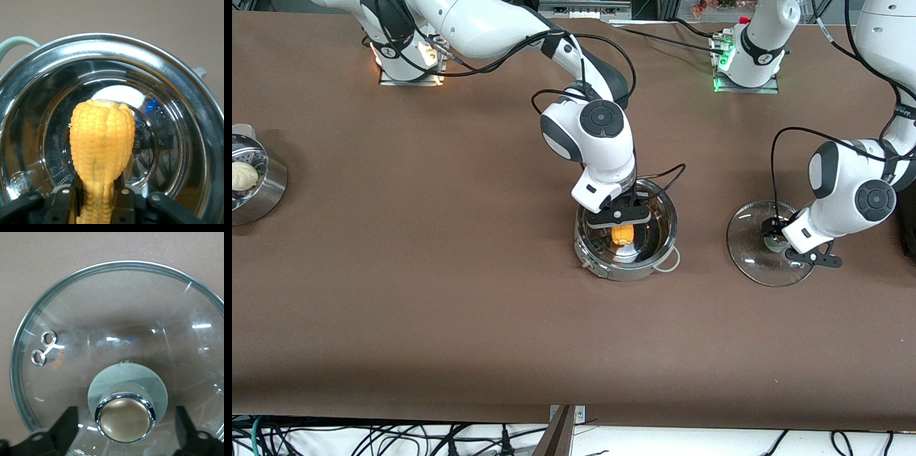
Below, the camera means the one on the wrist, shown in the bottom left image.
Query: Please find the distance between the lid @ (201, 319) and the gripper's fingertips. [millimeters]
Result: around 111 mm
